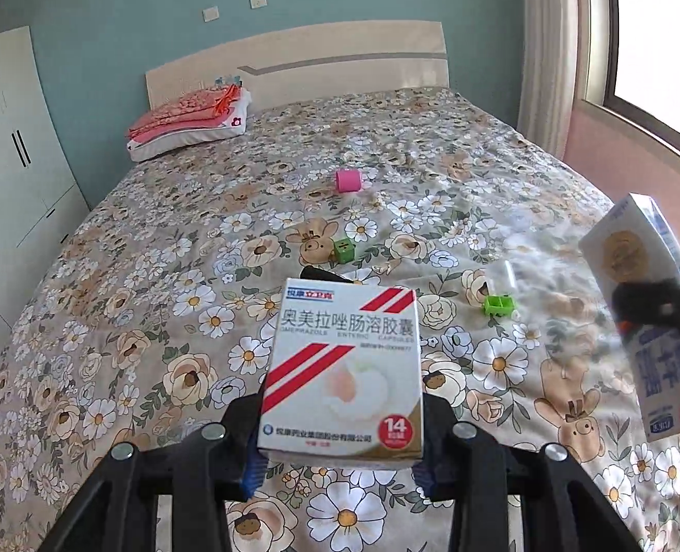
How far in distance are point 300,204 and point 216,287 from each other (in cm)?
30.7

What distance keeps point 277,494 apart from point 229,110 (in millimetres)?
1521

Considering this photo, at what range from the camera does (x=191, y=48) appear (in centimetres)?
135.3

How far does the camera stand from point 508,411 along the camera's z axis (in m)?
0.318

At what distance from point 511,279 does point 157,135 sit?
1.570 metres

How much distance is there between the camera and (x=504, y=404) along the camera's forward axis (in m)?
0.326

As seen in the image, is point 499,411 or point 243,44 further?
point 243,44

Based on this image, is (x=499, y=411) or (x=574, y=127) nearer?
(x=499, y=411)

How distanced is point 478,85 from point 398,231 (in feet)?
5.593

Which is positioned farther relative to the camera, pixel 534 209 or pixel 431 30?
pixel 431 30

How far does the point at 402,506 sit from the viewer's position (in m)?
0.257

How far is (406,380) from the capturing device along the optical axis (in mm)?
83

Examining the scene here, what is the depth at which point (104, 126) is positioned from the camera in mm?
1534

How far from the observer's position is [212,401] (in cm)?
36.9

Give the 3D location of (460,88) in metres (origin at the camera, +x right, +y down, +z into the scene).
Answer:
(0.750, -1.192, 1.638)

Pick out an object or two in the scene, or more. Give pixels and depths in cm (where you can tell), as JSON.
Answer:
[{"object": "white medicine box", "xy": [344, 364], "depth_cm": 8.5}, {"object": "floral bed", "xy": [132, 312], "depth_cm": 52.5}, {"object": "milk carton", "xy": [649, 322]}]

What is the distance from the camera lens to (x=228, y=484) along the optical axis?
60mm

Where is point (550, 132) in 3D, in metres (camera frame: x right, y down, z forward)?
(1.205, -0.849, 1.400)
